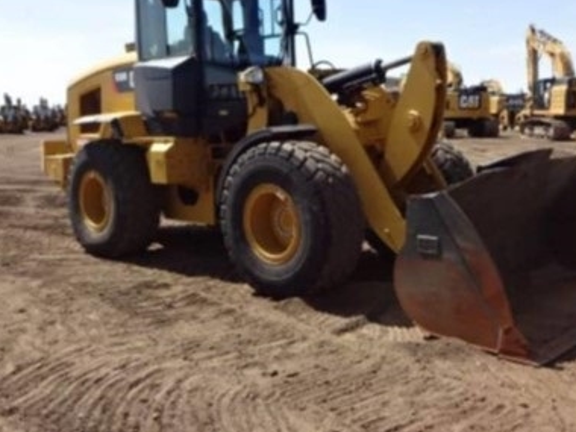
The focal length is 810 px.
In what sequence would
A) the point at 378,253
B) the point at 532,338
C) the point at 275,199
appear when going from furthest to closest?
1. the point at 378,253
2. the point at 275,199
3. the point at 532,338

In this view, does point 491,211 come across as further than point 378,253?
No

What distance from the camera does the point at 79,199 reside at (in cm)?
837

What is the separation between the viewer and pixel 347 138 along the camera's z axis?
608cm

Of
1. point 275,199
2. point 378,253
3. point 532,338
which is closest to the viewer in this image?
point 532,338

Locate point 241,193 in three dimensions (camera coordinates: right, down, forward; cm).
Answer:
(-35, -17, 616)

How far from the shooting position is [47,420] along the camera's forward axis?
13.1 ft

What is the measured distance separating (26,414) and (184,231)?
5.37 metres

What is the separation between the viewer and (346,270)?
18.9ft

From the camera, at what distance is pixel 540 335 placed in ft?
15.9

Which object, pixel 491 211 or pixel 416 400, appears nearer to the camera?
pixel 416 400

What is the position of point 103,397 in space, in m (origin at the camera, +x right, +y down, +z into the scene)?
(-0.96, 0.95, 4.25)

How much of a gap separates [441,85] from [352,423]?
291cm

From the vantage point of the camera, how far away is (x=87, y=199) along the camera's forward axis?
836 centimetres

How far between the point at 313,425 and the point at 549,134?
30.0 m

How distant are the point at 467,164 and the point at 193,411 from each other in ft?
13.3

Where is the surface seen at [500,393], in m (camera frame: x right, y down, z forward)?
(1.09, 0.90, 4.13)

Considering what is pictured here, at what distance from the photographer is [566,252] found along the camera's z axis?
239 inches

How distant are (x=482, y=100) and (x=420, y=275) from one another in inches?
1133

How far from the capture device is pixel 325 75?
24.9 ft

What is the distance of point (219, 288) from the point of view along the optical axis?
259 inches

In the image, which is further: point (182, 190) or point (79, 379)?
point (182, 190)

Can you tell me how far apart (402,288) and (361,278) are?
5.10 ft
